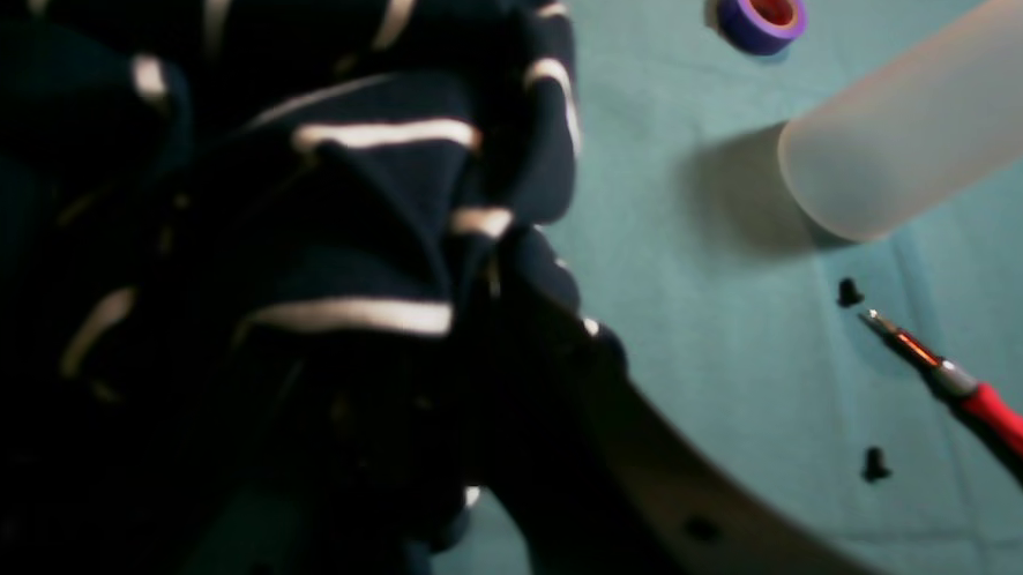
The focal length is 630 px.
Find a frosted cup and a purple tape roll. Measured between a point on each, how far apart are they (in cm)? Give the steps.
Frosted cup: at (954, 107), depth ~ 27.7 cm
Purple tape roll: at (761, 6), depth ~ 38.3 cm
Offset in the image plane ~ 9.7 cm
Depth offset = 38.3 - 27.7 = 10.6 cm
Straight-line distance = sqrt(offset in the image plane**2 + depth offset**2) = sqrt(9.7**2 + 10.6**2) = 14.4 cm
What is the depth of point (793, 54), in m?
0.39
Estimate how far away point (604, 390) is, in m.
0.07
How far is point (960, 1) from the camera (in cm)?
47.7
